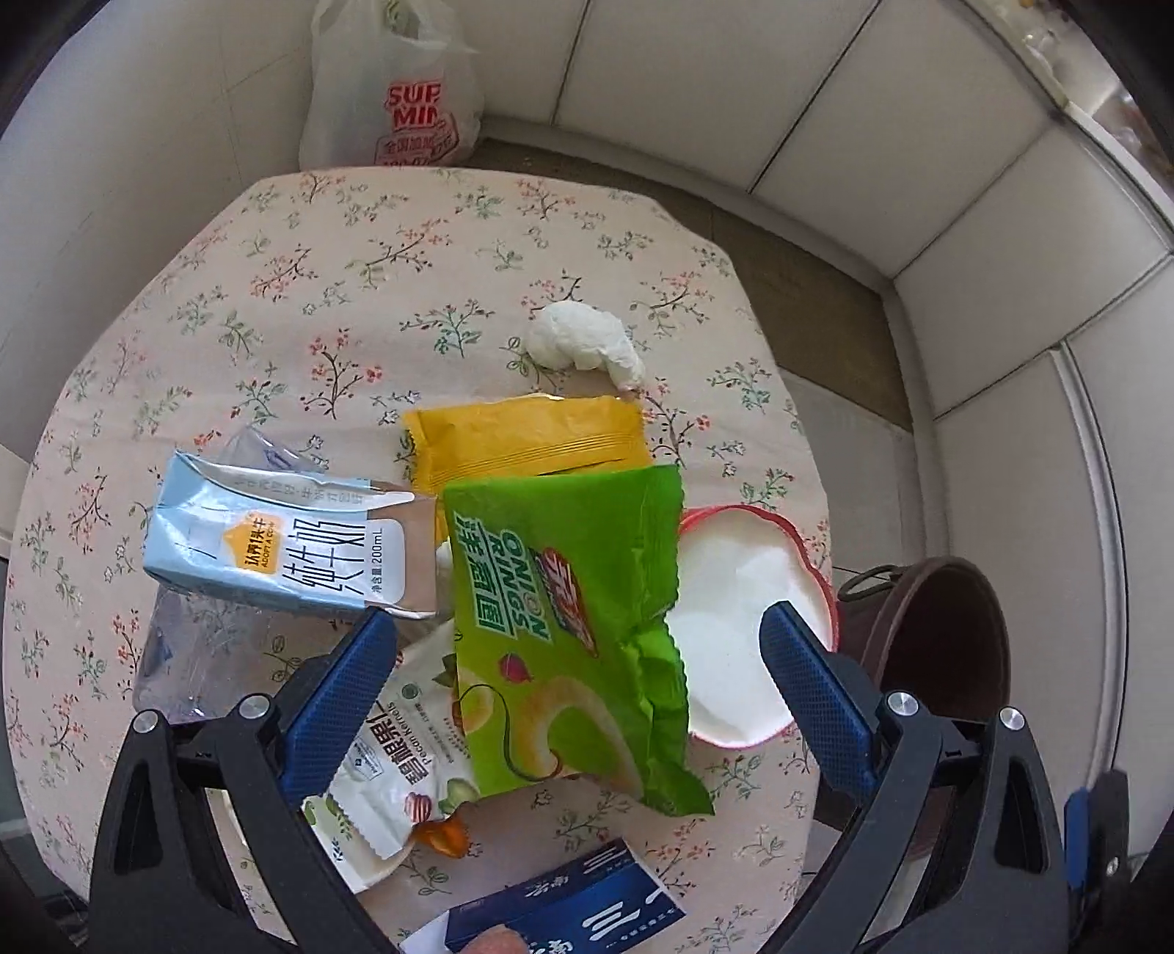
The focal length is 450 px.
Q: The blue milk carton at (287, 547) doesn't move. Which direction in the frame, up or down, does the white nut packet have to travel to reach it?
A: up
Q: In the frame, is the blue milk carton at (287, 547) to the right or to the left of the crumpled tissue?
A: left
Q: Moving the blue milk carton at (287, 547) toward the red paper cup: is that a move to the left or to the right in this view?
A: right
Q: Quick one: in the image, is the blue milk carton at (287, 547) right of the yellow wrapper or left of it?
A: left
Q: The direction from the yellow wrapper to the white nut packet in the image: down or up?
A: down
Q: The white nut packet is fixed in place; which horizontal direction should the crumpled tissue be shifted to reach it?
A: left
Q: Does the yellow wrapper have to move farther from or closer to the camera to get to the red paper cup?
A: closer
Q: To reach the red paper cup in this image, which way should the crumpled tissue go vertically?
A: down
